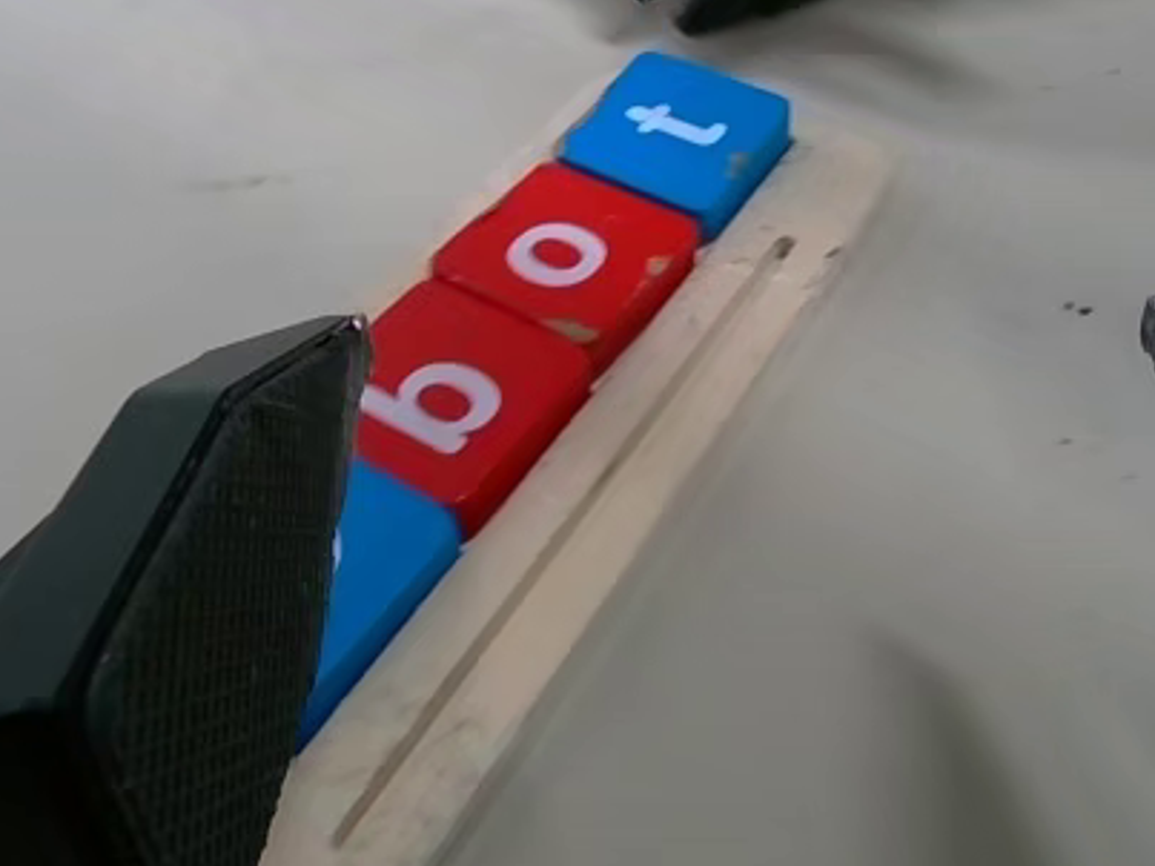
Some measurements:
The blue block at (677, 133) has a width of 0.032m.
